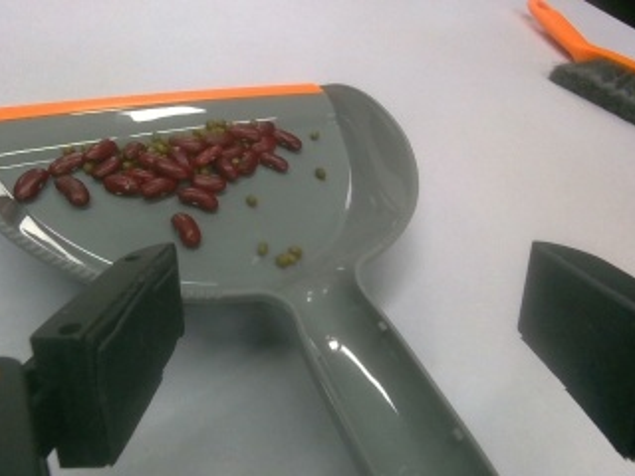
How far does the camera sit from the grey plastic dustpan at x=326, y=246? Report lengths in metres. Number only. Answer: 0.186
How far does the camera sit from the point at x=411, y=258? Report lengths in metres. Number only. Answer: 0.195
How far does the camera sit from the white desk at x=485, y=179? Report lengths in metres. Number only. Answer: 0.248
How far does the camera sit from the grey-bristled orange brush at x=634, y=84? Report lengths in metres. Number only. Answer: 0.357
How far does the camera sit from the point at x=433, y=104? Report lengths in metres. Number only. Answer: 0.290
How far does the camera sit from the point at x=213, y=336? Report lengths in metres. Number only. Answer: 0.150
Depth check: is the point at x=64, y=332 in front of the point at x=270, y=413 from the camera's point of view? Answer: yep
camera to the point at x=346, y=201 distance pls
Report lengths in metres. Number only. Answer: 0.207
